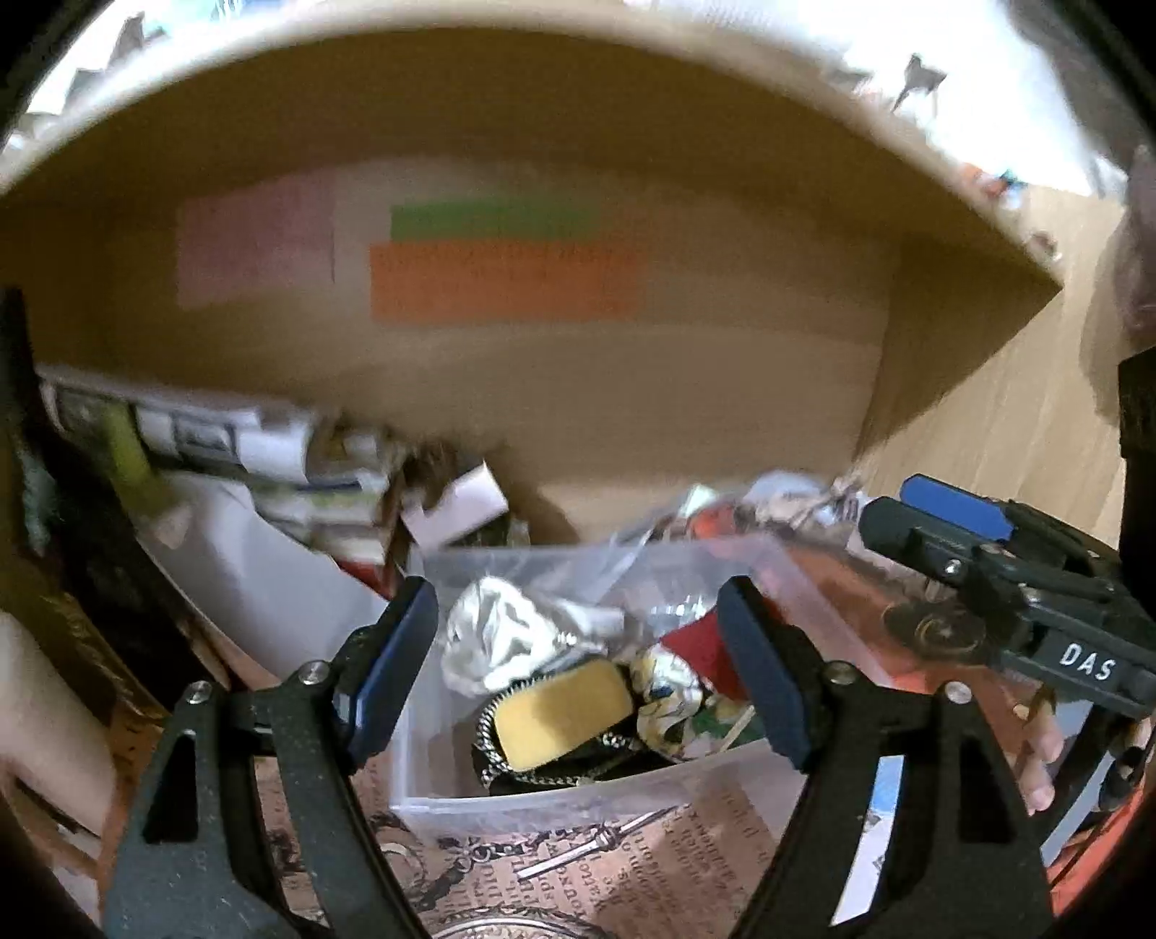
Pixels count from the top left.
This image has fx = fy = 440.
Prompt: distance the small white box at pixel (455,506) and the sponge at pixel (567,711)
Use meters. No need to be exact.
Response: 0.17 meters.

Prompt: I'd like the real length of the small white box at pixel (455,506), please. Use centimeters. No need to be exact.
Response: 7 centimeters.

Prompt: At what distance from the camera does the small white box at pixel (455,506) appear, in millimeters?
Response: 302 millimeters.

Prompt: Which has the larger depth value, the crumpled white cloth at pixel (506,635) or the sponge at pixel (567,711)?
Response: The crumpled white cloth.

